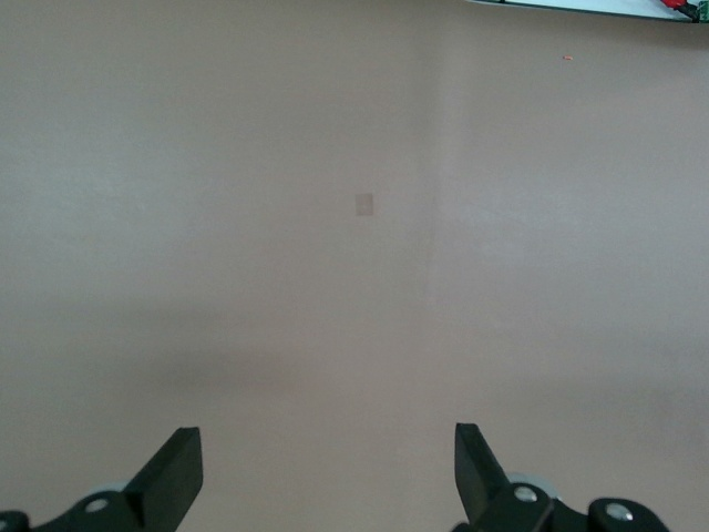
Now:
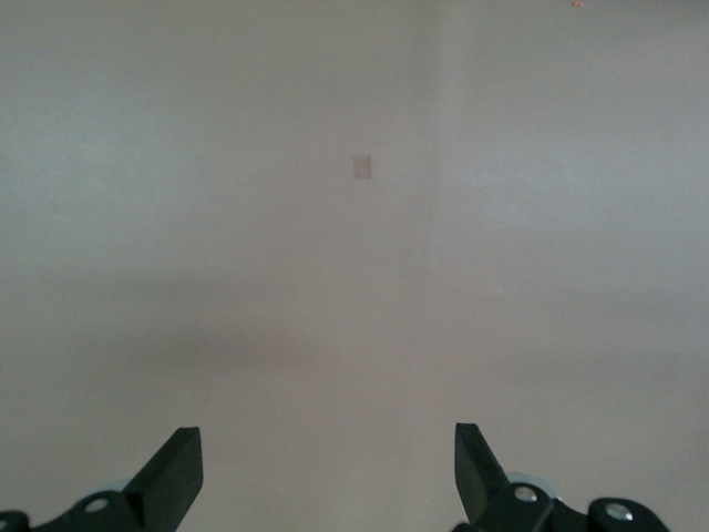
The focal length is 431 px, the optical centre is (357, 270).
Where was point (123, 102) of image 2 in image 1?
[138, 139]
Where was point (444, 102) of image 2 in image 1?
[443, 145]
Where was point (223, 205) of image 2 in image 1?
[229, 238]
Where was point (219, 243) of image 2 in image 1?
[224, 274]
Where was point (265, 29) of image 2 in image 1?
[275, 74]
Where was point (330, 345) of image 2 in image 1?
[330, 377]
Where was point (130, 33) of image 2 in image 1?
[148, 76]
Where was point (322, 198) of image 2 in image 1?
[326, 233]
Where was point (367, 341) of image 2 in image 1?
[366, 374]
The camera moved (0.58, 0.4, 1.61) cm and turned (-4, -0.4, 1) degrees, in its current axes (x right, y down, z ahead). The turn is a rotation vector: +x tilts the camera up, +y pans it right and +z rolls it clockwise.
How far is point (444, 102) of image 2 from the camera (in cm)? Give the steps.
In image 1: (443, 145)
Lens distortion: small
With the camera's turn undone = (443, 145) rotated by (4, 0.4, -1) degrees = (446, 110)
Shift in y = 110 - 102 = 8 px, too small to triangulate
Depth ≈ 54.5 cm
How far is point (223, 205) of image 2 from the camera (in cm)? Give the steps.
In image 1: (229, 238)
Lens distortion: small
With the camera's turn undone = (229, 238) rotated by (4, 0.4, -1) degrees = (231, 210)
Shift in x = 231 - 223 = 8 px, too small to triangulate
Depth ≈ 55.6 cm
